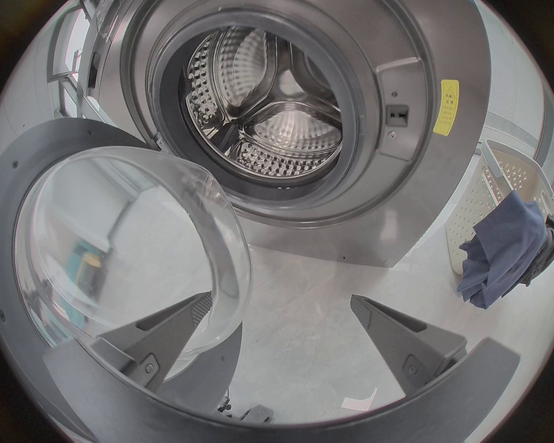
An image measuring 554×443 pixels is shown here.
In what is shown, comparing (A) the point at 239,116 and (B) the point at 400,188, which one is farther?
(A) the point at 239,116

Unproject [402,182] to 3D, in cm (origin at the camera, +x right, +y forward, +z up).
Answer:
(15.5, 14.9, 4.9)

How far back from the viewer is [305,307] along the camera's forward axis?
0.450 m

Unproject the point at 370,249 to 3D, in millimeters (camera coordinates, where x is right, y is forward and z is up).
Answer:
(226, 325, -67)

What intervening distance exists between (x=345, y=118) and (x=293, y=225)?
252 mm

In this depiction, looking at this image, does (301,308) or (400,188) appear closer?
(400,188)

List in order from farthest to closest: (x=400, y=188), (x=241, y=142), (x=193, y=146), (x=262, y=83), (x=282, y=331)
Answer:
1. (x=241, y=142)
2. (x=282, y=331)
3. (x=262, y=83)
4. (x=193, y=146)
5. (x=400, y=188)

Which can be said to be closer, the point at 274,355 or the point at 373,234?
the point at 373,234

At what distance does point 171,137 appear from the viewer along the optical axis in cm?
21.4

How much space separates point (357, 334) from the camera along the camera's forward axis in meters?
0.343

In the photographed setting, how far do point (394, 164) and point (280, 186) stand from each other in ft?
0.741

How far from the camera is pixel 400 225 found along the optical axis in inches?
8.50

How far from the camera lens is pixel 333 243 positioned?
1.190 feet

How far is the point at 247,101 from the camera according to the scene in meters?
0.394

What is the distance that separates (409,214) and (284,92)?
1.387 feet

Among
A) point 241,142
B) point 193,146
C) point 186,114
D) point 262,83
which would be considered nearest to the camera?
point 186,114

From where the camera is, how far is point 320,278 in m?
0.485

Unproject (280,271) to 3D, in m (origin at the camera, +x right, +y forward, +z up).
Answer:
(0.015, 0.554, -0.190)

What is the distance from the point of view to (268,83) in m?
0.328

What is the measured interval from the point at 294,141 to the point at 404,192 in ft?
1.203

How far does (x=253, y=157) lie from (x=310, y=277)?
0.462 metres

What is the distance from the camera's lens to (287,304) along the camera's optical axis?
0.477 m

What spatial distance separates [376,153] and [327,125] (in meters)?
0.319
